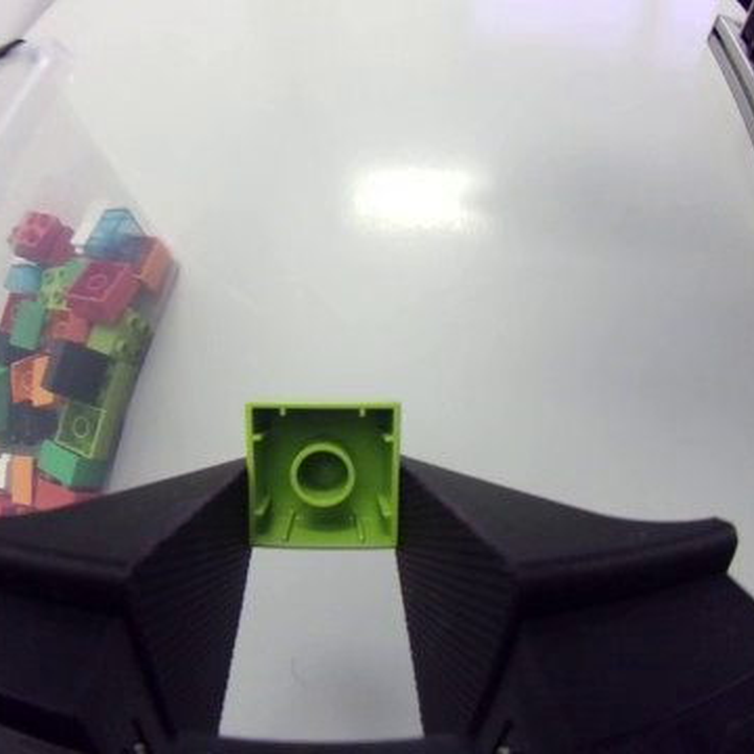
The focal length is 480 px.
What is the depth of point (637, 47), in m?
0.284
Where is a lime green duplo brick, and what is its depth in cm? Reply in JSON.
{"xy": [321, 442], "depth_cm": 10.9}
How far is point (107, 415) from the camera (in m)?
0.264
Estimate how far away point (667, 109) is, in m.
0.263
